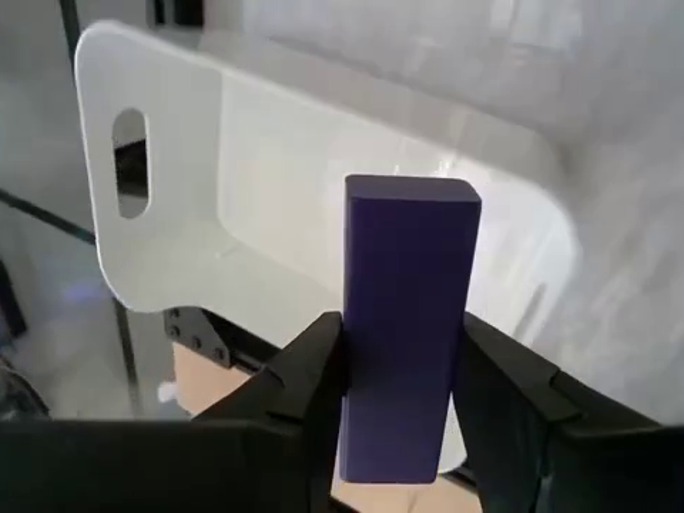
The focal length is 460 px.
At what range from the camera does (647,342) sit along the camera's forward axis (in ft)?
0.670

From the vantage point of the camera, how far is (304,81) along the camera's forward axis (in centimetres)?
16.2

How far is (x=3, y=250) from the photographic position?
2.564m

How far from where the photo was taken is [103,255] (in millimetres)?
233

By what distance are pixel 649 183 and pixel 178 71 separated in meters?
0.211

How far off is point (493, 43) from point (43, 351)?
11.161 ft

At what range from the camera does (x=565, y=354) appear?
226 millimetres

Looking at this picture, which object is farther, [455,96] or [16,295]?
[16,295]

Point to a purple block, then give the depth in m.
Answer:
(403,314), 0.092 m

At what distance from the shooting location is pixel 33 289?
260.0 cm

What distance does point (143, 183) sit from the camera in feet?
0.867

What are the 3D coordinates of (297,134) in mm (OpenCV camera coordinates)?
(-24, -64, 245)

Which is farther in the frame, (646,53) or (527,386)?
(646,53)

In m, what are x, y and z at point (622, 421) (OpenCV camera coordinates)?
(0.038, 0.022, 0.060)

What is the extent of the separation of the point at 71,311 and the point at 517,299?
275.9 centimetres

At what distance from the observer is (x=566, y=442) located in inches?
2.45

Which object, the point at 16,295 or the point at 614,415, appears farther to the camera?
the point at 16,295

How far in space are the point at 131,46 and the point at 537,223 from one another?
0.184 meters
